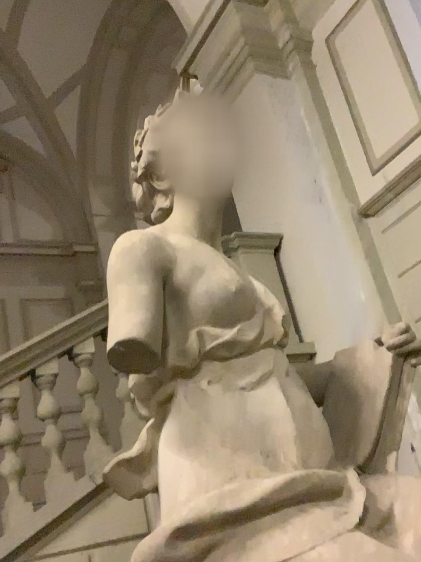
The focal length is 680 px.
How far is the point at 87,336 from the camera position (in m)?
4.17

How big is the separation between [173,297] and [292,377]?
1.63 ft

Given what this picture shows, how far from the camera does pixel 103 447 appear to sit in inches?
150

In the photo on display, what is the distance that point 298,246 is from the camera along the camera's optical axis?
488cm

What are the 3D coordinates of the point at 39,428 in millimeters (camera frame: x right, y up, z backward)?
(-931, -804, -3727)

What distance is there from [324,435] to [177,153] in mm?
1172

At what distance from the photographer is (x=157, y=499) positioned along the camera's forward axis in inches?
80.5

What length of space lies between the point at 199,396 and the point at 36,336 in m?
1.93

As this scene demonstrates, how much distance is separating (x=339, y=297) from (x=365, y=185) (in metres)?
0.87

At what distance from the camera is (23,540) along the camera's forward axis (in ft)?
10.8

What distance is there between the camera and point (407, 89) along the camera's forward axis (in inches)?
180

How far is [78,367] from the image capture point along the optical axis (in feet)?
13.1

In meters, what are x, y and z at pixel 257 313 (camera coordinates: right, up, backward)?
(0.16, -0.11, -2.31)

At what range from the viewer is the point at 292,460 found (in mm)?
2100

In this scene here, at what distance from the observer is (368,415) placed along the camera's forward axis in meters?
2.42

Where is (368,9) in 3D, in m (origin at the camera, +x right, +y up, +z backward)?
(1.12, 1.92, -4.87)

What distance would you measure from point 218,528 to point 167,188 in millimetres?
1316
